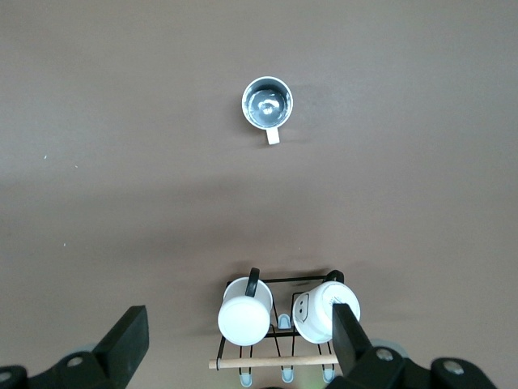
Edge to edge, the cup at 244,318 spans 3.4 in.
